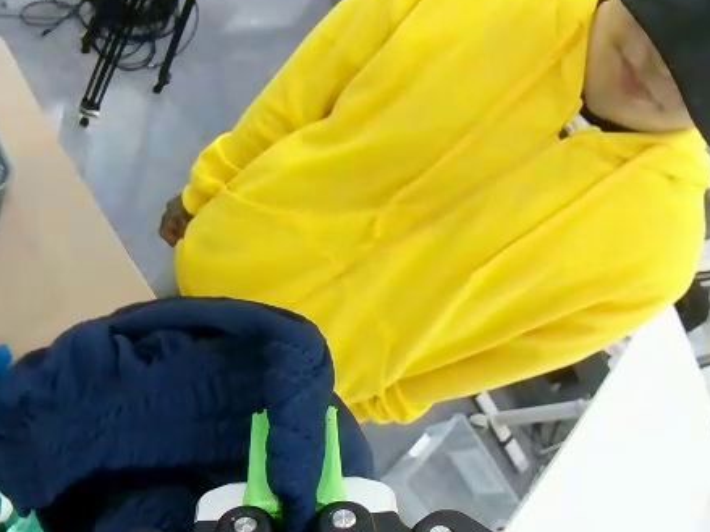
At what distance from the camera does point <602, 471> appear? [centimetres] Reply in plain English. Seen from the camera, point <602, 471> lies at a depth of 116.7 cm.
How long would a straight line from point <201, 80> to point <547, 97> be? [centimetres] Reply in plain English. Point <201, 80> and point <547, 97> are 174.0 cm apart.
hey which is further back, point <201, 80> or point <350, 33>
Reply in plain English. Of point <201, 80> and point <350, 33>, the camera is farther from point <201, 80>.
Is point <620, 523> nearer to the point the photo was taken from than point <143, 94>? Yes.
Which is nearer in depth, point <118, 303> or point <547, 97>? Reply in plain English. Comparing point <118, 303> with point <547, 97>, the nearer to the camera is point <547, 97>.
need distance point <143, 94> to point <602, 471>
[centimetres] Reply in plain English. Straight-line distance, point <143, 94> to point <602, 471>: 176.5 cm.
